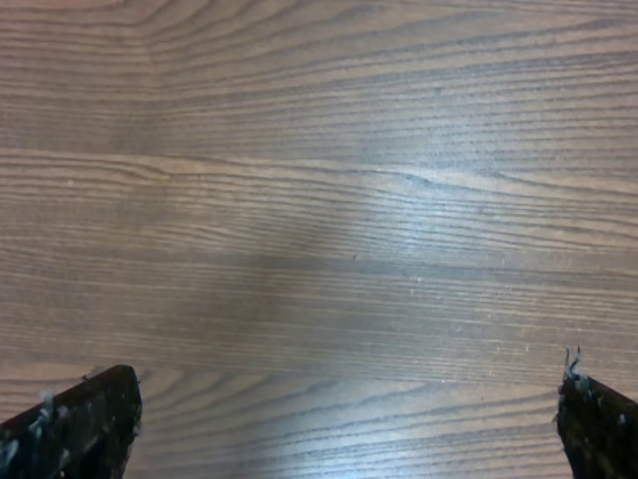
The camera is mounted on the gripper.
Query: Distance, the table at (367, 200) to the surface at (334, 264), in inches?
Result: 2.1
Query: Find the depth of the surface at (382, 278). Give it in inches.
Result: 12.7
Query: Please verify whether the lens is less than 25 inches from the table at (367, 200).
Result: Yes
